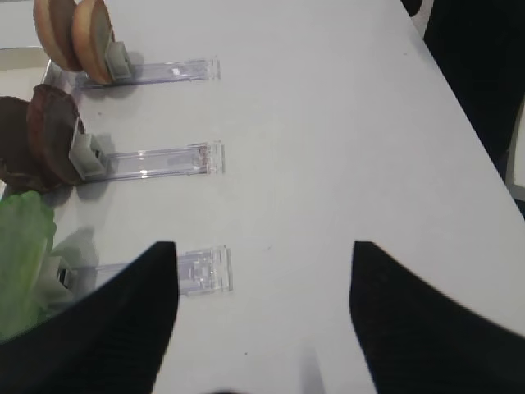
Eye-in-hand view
the lettuce at x=25, y=247 side relative to gripper (left/right): Left.
the lettuce at x=25, y=247 ahead of fingertips along the gripper's axis: 15.2 cm.
